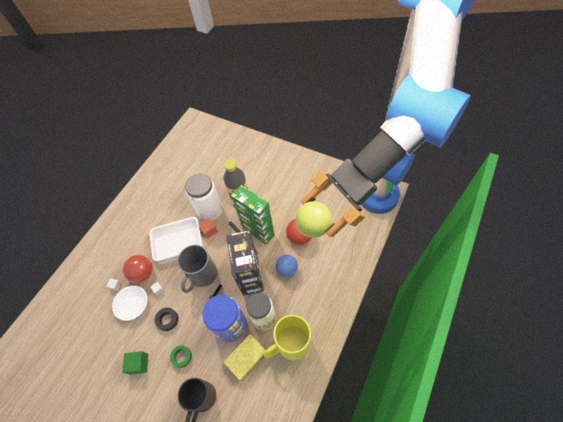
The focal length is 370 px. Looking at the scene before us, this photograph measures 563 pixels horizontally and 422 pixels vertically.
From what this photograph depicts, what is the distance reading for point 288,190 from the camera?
114.9cm

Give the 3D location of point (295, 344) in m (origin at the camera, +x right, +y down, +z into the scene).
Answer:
(0.036, 0.331, 0.920)

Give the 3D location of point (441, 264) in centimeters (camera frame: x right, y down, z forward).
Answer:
(40.8, 13.7, 94.9)

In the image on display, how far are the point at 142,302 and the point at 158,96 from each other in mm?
1984

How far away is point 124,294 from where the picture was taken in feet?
3.299

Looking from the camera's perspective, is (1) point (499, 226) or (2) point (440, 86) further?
(1) point (499, 226)

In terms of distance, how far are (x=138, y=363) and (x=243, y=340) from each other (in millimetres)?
254

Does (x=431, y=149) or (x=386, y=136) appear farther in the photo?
(x=431, y=149)

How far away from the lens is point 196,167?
47.95 inches

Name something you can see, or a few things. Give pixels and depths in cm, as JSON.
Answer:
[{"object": "cube", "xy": [114, 284], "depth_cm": 101.0}, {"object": "tray", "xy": [174, 239], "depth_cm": 108.9}, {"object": "mug", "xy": [291, 338], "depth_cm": 92.8}]

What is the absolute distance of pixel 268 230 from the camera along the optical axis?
39.96 inches

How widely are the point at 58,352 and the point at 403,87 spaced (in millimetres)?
1013

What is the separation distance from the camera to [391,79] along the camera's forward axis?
2.535m

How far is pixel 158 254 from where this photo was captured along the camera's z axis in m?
1.067

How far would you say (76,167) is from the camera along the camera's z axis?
234.1cm

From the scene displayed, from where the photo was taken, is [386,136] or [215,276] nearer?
[386,136]

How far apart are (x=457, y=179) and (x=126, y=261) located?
182.8 centimetres

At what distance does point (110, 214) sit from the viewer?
114.9 cm
